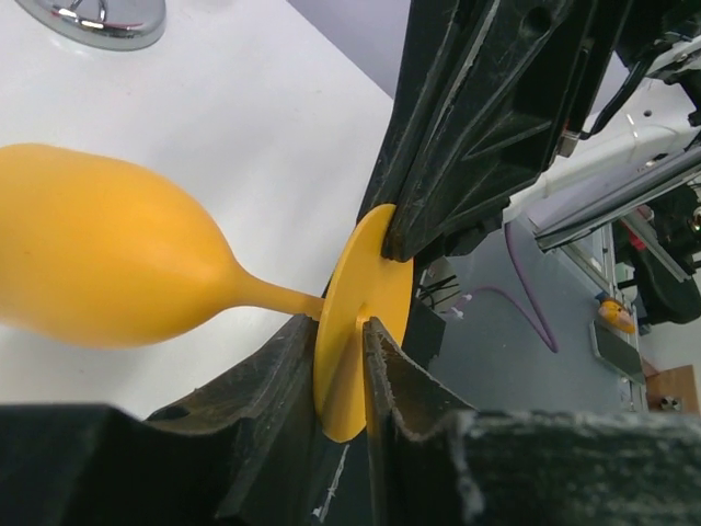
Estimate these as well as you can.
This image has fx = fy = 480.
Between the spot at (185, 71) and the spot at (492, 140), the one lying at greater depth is the spot at (185, 71).
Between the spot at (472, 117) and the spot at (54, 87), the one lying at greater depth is the spot at (54, 87).
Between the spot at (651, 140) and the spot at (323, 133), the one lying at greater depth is the spot at (323, 133).
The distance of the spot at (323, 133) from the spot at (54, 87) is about 29.8 centimeters.
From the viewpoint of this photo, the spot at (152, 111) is 46.9 centimeters away.
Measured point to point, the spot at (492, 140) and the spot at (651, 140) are 36.0 centimeters apart.
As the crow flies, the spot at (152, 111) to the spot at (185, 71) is 7.7 centimeters.
